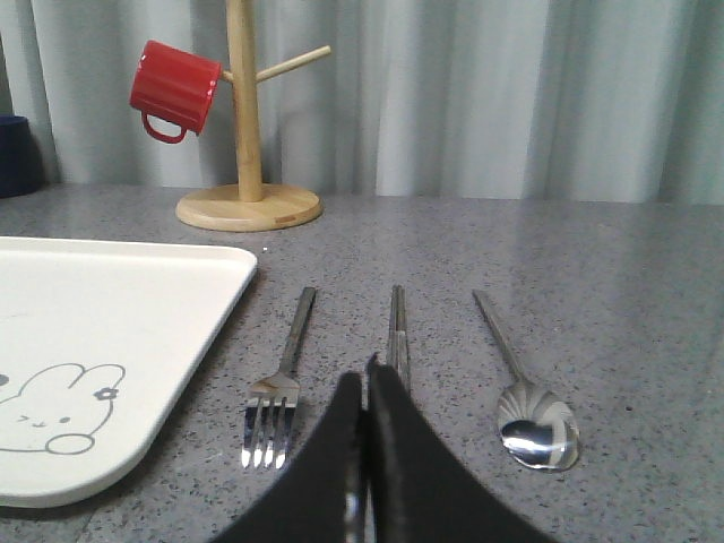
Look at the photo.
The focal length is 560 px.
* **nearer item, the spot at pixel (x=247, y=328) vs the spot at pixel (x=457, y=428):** spot at pixel (x=457, y=428)
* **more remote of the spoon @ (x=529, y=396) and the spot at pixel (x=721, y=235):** spot at pixel (x=721, y=235)
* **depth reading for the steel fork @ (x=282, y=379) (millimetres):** 276
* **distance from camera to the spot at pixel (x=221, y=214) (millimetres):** 543
